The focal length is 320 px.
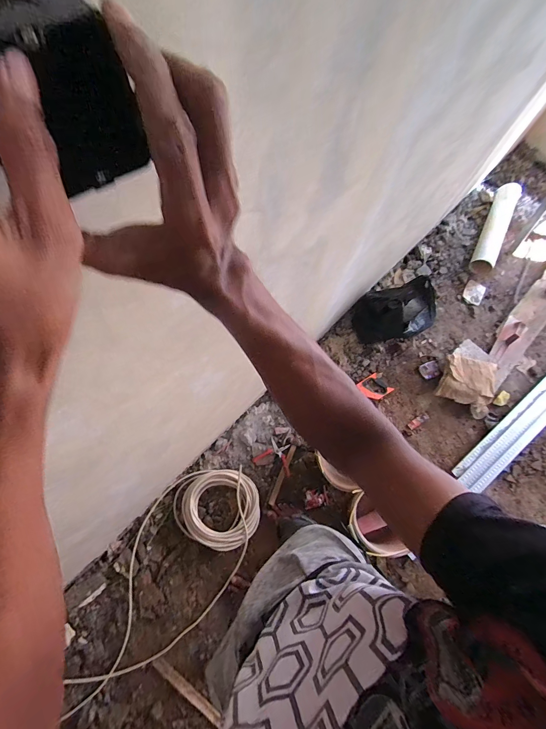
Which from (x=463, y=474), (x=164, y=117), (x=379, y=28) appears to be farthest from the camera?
(x=463, y=474)

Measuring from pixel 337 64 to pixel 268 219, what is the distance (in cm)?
17.6

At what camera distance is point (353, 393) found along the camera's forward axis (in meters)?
0.32

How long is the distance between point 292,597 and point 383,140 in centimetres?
71.5

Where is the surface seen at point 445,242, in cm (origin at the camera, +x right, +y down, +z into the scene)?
(94.1, -66.7, 175.1)

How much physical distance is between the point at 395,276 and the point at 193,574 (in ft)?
5.43

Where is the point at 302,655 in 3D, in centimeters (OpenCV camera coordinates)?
(3.0, 29.5, 32.6)

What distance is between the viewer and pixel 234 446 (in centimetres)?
140.0

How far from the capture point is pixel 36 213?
13.0 centimetres

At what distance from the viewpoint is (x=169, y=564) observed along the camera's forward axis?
1.27 m

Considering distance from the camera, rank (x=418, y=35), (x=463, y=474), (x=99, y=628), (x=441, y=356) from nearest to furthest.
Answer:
(x=418, y=35)
(x=99, y=628)
(x=463, y=474)
(x=441, y=356)

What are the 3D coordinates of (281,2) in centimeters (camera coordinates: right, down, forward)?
(0.6, -27.8, 24.7)

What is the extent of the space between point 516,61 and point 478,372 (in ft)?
3.60

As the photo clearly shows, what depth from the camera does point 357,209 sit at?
2.283ft

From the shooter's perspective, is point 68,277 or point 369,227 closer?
point 68,277

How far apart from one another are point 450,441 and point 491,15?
1.35 meters

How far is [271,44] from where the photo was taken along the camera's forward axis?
267 mm

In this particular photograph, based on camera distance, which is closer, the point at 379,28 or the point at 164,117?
the point at 164,117

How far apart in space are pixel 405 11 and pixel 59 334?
473 millimetres

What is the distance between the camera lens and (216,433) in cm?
140.8

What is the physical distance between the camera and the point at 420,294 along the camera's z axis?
1351mm

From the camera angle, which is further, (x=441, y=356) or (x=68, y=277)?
(x=441, y=356)

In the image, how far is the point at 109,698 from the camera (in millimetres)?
1094
